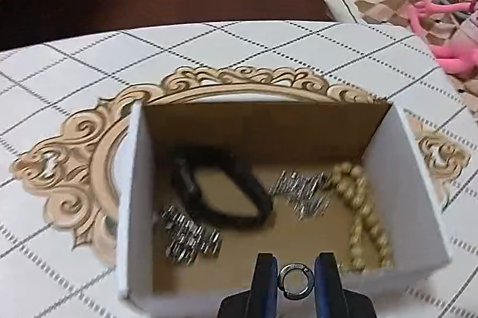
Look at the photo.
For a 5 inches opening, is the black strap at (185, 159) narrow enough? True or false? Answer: true
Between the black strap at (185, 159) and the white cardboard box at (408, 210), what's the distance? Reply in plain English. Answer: The distance of the black strap at (185, 159) from the white cardboard box at (408, 210) is about 6 inches.
